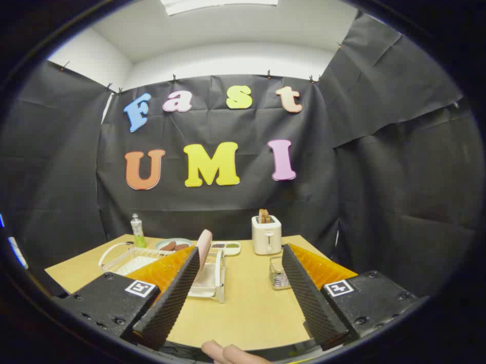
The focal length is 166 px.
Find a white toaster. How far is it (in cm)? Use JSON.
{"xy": [266, 234], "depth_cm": 67.1}
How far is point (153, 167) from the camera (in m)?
0.986
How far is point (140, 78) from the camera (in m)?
1.048
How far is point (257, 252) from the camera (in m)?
0.686
